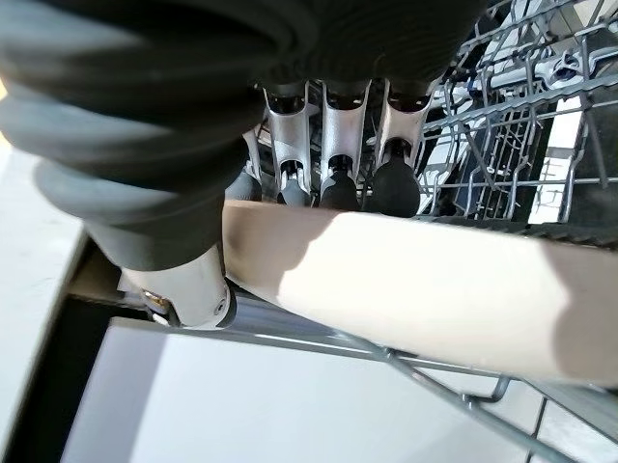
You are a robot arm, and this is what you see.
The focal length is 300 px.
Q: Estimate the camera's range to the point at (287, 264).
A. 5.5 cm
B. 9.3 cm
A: B
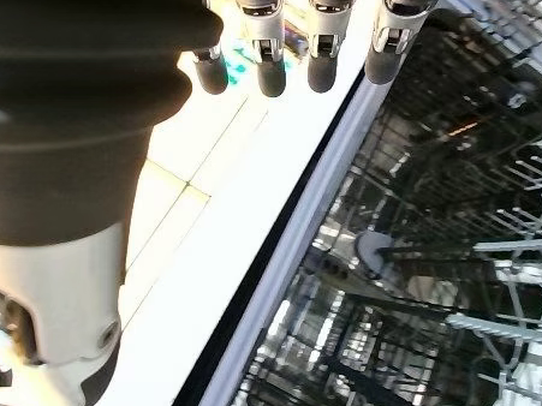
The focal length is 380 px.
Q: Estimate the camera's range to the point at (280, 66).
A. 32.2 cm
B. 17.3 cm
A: B
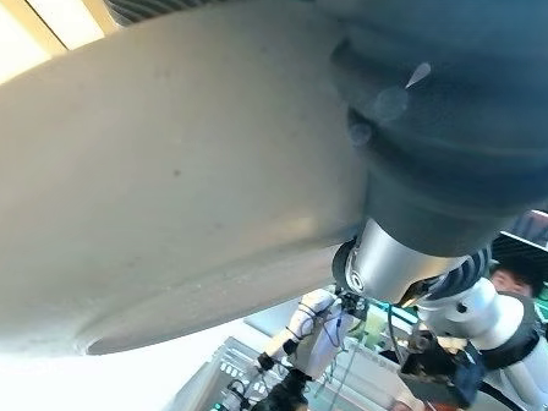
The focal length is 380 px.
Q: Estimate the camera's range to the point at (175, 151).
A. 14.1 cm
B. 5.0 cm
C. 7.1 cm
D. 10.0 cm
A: D
